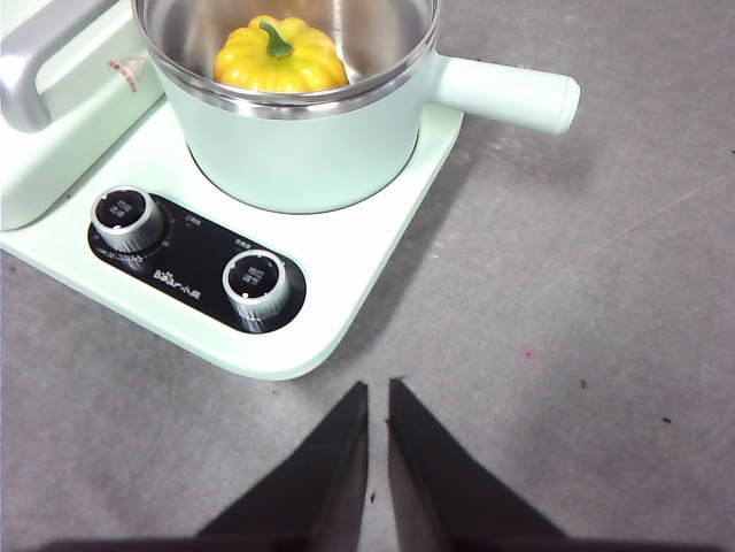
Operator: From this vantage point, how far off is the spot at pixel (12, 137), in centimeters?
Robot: 28.6 centimeters
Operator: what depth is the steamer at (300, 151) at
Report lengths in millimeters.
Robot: 264 millimeters
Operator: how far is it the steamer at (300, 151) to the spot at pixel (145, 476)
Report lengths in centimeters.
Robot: 20.0 centimeters
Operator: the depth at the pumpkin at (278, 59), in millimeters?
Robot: 302 millimeters
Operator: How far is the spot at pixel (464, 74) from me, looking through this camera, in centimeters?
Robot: 28.6 centimeters
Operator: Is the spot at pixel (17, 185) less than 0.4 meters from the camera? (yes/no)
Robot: yes
